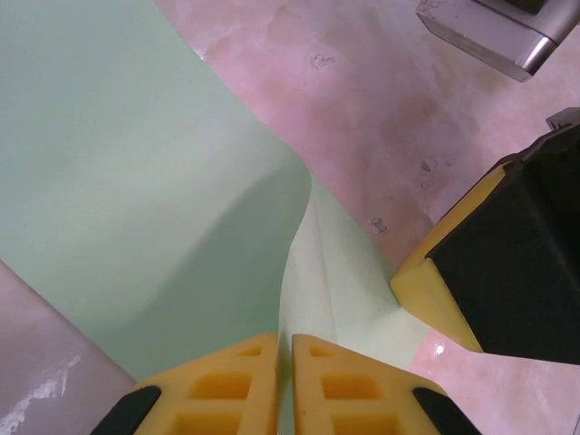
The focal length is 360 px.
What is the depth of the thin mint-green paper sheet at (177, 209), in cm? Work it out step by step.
Real span: about 9.6 cm
Edges: (66, 316), (264, 126)
Span in the image = sqrt((264 - 66)^2 + (316 - 126)^2) = 274 px
Distance from the camera = focal length * real span / span in the image = 360 * 9.6 / 274 = 12.6 cm
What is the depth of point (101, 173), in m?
0.12
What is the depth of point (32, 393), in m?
0.10
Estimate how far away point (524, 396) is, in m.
0.17
